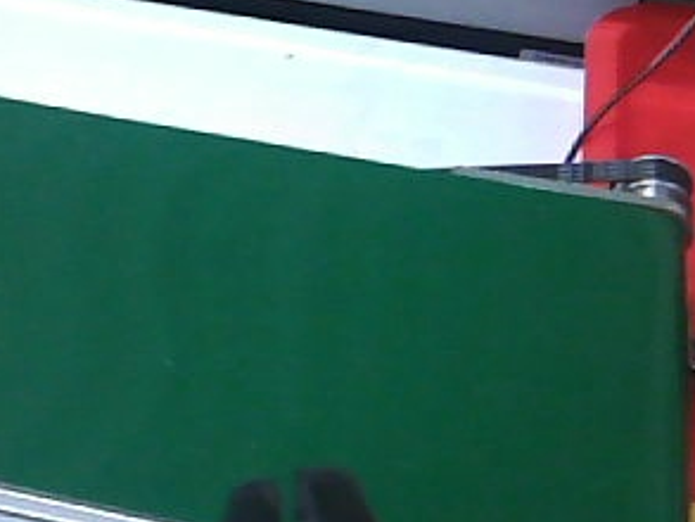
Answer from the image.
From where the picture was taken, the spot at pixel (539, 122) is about 52.1 centimeters away.
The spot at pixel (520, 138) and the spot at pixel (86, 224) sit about 22.0 centimeters from each other.
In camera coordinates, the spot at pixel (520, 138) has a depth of 51.3 centimeters.
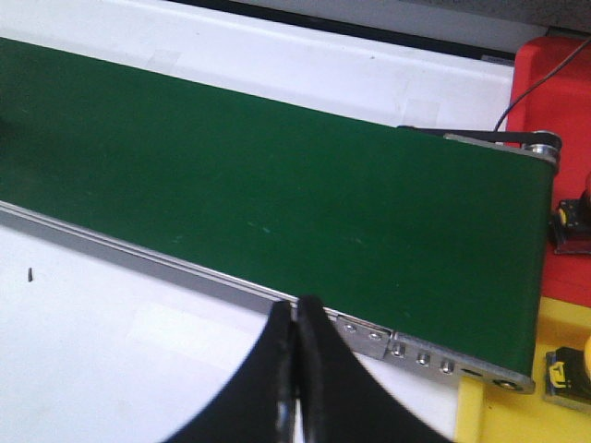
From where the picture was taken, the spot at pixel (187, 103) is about 36.5 centimeters away.
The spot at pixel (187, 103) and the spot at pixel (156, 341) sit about 18.6 centimeters from each other.
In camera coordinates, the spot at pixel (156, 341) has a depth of 34.4 centimeters.
